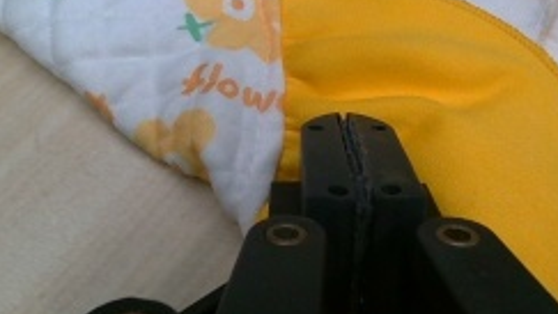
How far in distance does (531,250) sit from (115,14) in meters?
0.10

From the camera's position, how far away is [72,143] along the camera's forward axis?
0.12 metres

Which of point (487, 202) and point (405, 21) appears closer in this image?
point (487, 202)

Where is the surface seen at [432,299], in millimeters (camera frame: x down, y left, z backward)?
(19, -21, -67)

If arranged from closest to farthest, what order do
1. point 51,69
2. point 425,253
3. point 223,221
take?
point 425,253
point 223,221
point 51,69

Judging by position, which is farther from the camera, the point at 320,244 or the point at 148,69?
the point at 148,69

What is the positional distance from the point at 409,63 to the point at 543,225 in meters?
0.04

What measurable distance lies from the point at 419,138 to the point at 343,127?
19 mm

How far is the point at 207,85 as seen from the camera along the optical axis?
101mm

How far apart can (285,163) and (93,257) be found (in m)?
0.05

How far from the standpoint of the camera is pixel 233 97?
0.330 ft

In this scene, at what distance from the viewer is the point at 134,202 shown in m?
0.11

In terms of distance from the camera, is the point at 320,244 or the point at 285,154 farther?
the point at 285,154

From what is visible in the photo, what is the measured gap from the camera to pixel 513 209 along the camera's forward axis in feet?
0.32

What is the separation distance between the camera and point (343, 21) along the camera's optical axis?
0.12m

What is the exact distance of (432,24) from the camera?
4.79 inches

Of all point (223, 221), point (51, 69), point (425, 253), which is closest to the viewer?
point (425, 253)

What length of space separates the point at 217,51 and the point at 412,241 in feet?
0.19

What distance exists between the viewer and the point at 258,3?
0.12 metres

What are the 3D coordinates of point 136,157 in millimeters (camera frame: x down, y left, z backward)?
(0, 29, -103)

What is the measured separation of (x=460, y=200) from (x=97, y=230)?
7.7cm

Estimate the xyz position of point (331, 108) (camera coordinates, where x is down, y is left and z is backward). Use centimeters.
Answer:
(-1.1, -1.2, -11.2)

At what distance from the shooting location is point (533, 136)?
0.11 meters
